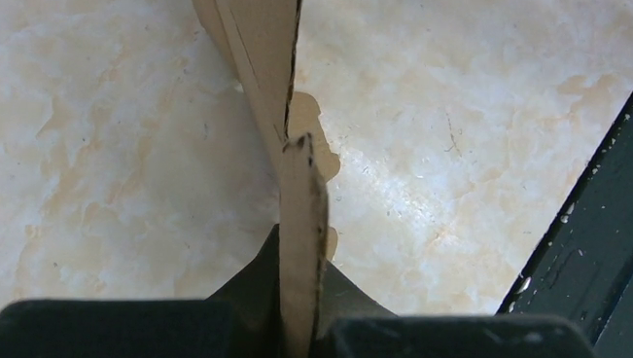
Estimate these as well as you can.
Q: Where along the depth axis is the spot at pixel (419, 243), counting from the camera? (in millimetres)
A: Approximately 288 millimetres.
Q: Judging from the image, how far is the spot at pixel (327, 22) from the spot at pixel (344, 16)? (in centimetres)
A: ~1.4 centimetres
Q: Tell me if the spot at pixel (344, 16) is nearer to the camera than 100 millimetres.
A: No
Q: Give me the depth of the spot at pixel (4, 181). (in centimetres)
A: Depth: 23.8 centimetres.
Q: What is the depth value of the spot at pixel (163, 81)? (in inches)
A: 10.5 inches, roughly.
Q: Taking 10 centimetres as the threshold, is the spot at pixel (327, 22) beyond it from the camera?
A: Yes
